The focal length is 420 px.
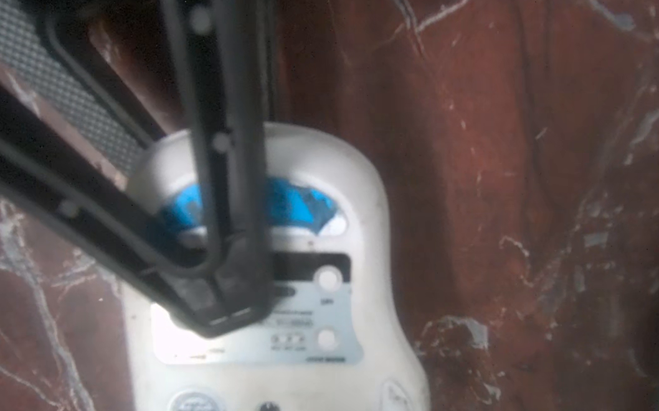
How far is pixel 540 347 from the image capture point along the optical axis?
0.124 m

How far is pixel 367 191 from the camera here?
82 millimetres

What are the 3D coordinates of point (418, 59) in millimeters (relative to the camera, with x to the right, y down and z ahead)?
(25, -36, 119)

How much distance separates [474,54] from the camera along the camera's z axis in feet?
0.388

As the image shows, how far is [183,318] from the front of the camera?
3.00 inches

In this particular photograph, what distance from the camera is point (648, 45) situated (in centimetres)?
11.6

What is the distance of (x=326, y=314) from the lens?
8.3 cm

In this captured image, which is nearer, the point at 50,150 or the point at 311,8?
the point at 50,150

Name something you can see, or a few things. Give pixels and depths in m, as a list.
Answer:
- counter [534,218]: 0.121 m

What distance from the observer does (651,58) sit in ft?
0.382

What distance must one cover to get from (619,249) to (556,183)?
1.08 inches

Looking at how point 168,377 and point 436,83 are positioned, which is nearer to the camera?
point 168,377

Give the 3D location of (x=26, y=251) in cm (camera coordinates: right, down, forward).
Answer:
(-9.0, 1.4, 12.7)

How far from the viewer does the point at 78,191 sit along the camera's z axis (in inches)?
2.55

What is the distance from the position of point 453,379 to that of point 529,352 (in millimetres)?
25

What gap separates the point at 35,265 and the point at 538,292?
0.151 meters

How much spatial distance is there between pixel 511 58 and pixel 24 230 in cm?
14.6
